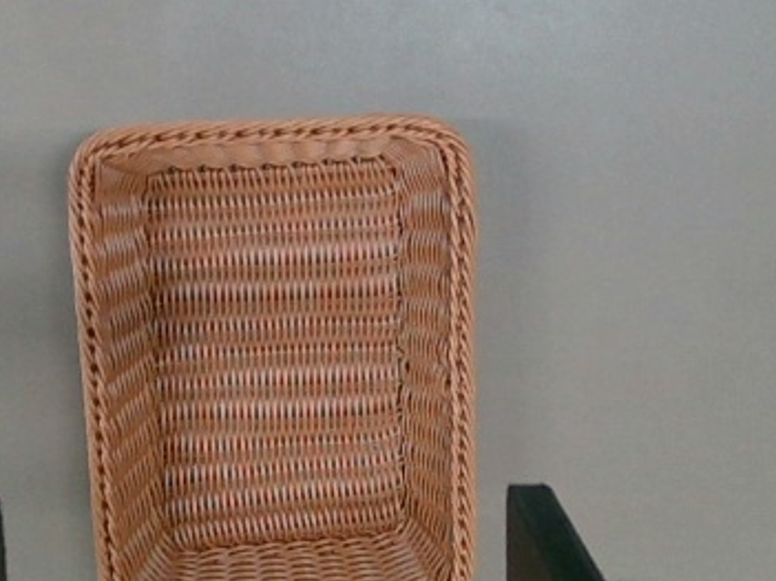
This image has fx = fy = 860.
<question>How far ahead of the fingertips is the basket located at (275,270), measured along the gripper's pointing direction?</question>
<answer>16.2 inches.</answer>
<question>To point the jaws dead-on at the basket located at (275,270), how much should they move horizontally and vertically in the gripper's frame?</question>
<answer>Left by 0.4 inches / down by 1.6 inches.</answer>
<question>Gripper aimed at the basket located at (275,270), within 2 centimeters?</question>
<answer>No.</answer>
